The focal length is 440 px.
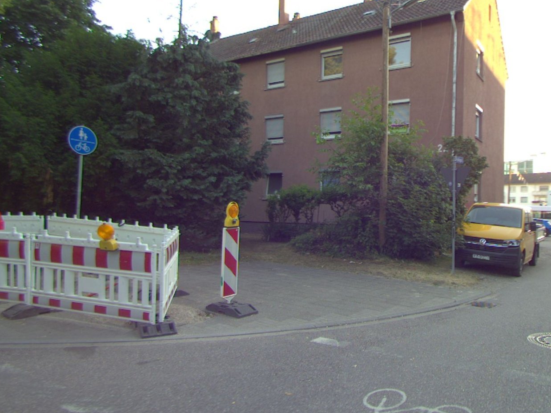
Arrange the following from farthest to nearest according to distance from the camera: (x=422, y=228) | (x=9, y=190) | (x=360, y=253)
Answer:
(x=9, y=190), (x=360, y=253), (x=422, y=228)

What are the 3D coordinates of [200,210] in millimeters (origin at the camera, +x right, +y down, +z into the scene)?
(-2131, 126, 13181)

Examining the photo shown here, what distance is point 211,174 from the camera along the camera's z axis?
14.2 metres

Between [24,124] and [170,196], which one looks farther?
[170,196]

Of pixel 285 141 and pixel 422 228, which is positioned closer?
pixel 422 228

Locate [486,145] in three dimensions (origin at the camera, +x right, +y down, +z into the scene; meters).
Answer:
(10.42, -2.91, 20.48)

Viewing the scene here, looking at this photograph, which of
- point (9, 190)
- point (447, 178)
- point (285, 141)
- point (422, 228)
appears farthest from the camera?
point (285, 141)

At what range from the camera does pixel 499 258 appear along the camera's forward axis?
10.9 meters

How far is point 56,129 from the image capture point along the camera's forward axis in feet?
44.9

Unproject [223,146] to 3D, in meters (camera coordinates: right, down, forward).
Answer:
(-1.62, -1.87, 14.65)

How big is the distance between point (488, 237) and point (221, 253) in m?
7.84

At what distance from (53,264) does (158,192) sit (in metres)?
5.53

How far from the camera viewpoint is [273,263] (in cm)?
1246

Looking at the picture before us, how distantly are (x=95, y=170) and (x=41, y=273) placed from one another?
21.5ft

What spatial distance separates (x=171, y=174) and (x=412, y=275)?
278 inches

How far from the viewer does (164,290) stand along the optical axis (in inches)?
279

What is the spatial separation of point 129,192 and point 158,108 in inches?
96.7

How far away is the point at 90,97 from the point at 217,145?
3.84 meters

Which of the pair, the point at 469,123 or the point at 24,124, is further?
the point at 469,123

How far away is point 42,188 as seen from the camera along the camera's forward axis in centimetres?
1265

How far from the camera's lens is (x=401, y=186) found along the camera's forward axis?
1173 cm

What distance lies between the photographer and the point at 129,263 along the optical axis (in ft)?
19.5

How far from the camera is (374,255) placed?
12302mm
